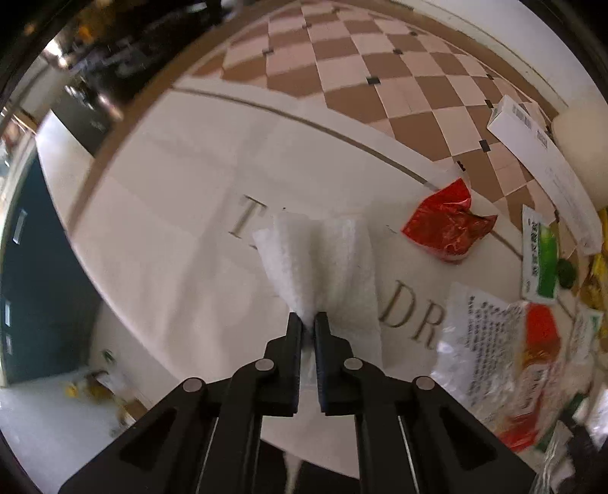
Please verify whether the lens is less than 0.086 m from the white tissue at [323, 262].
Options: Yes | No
No

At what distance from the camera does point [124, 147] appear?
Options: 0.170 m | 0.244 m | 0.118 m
0.170 m

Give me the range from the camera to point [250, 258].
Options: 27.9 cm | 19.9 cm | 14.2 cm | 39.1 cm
14.2 cm

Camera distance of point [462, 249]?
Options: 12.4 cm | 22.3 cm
12.4 cm

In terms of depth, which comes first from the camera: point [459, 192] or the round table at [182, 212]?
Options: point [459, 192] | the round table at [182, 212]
point [459, 192]

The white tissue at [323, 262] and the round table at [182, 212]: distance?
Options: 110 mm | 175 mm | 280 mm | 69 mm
110 mm

